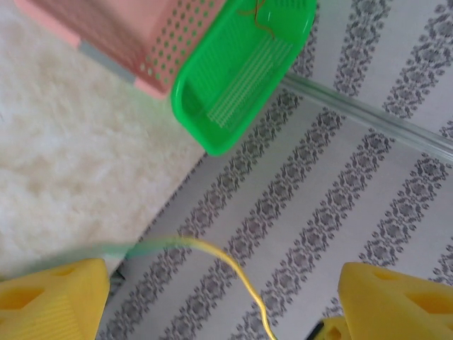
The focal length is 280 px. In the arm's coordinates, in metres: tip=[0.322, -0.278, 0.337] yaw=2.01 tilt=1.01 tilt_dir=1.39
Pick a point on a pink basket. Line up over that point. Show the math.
Pink basket: at (144, 39)
Going straight down, the gripper lands: left of the picture
Error right in the picture ≈ 0.214 m
Error up in the picture ≈ -0.121 m
Picture right, in the arm's axes = (cos(yaw), sin(yaw)) = (cos(2.01), sin(2.01)) = (-0.425, 0.905)
Picture up, in the arm's axes = (-sin(yaw), cos(yaw)) = (-0.905, -0.425)
Move = error right · picture right + error up · picture up = 0.214 · (-0.425, 0.905) + (-0.121) · (-0.905, -0.425) = (0.019, 0.245) m
Target = tip + move = (0.322, -0.278) + (0.019, 0.245) = (0.341, -0.033) m
Distance to move = √(0.019² + 0.245²) = 0.246 m
Lined up before the move (within 0.02 m)? 0.246 ≥ 0.02, so no
